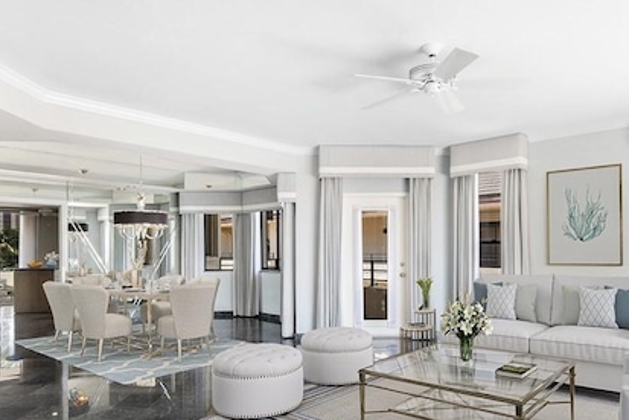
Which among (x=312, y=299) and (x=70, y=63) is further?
(x=312, y=299)

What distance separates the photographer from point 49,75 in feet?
13.0

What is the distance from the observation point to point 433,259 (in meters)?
6.27

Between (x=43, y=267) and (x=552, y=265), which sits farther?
(x=43, y=267)

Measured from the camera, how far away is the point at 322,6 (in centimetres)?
285

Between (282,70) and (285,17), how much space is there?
875 mm

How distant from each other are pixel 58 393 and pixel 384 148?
4606mm

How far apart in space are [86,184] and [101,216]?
0.76 m

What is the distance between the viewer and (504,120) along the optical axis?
5200 millimetres

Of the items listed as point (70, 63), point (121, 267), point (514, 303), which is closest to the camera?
point (70, 63)

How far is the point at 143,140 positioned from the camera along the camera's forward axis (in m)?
5.00

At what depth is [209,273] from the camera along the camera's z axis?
898cm

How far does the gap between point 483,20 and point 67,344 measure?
237 inches

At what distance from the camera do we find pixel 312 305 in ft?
21.5

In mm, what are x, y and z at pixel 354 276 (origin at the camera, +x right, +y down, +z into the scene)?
(581, 966, 6611)

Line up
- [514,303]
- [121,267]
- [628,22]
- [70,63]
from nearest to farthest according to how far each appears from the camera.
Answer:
[628,22]
[70,63]
[514,303]
[121,267]

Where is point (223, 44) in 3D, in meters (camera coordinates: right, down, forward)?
(-0.62, -1.12, 3.38)

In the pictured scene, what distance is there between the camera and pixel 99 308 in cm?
527

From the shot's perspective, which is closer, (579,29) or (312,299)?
(579,29)

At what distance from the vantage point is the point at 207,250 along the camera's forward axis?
905 cm

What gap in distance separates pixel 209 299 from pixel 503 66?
3.81 meters

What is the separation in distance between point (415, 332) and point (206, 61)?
4121 mm

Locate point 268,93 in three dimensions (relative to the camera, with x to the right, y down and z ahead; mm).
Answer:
(-402, -1043, 4403)
